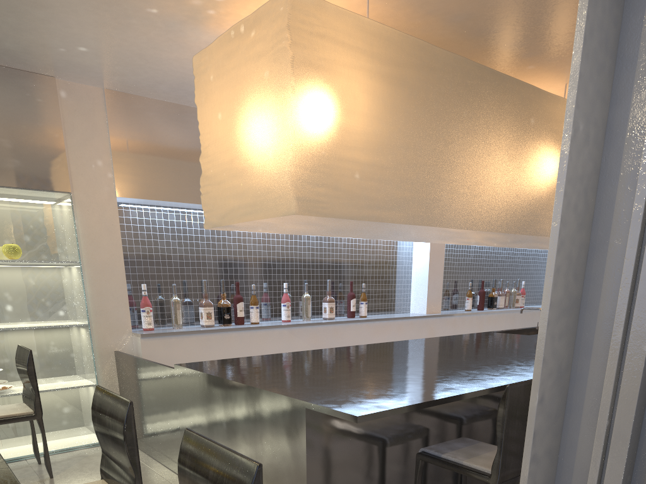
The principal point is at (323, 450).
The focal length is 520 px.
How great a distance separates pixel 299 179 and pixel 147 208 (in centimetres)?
115

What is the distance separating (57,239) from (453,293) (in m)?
2.35

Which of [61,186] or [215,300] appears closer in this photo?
[61,186]

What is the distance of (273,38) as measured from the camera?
1.09m

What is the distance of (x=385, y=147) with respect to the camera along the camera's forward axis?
127 cm

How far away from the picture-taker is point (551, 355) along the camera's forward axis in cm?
59

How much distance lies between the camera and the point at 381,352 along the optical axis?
1.79m

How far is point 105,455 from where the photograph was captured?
3.42 feet

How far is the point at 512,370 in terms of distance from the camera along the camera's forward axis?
1.43m

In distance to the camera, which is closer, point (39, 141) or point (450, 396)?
point (450, 396)

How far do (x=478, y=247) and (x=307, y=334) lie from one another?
1622 mm

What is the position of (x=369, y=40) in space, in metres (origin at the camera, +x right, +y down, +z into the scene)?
(0.11, -0.93, 1.17)

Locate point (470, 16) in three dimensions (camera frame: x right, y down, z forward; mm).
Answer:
(364, -1071, 1278)

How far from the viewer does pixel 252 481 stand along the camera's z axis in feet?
1.91

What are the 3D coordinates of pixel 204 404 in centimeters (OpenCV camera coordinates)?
(-33, -13, 145)

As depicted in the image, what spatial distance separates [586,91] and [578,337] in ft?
0.82

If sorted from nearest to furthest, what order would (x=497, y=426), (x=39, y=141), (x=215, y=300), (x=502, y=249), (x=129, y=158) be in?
(x=497, y=426)
(x=39, y=141)
(x=129, y=158)
(x=215, y=300)
(x=502, y=249)

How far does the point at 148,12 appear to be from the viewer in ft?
4.11

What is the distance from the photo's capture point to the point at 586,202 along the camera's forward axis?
22.2 inches

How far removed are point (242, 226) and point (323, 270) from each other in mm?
1142

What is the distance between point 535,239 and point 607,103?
220 centimetres

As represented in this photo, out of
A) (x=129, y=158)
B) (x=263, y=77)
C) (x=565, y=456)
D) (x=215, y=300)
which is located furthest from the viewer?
(x=215, y=300)

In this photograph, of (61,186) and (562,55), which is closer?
(562,55)
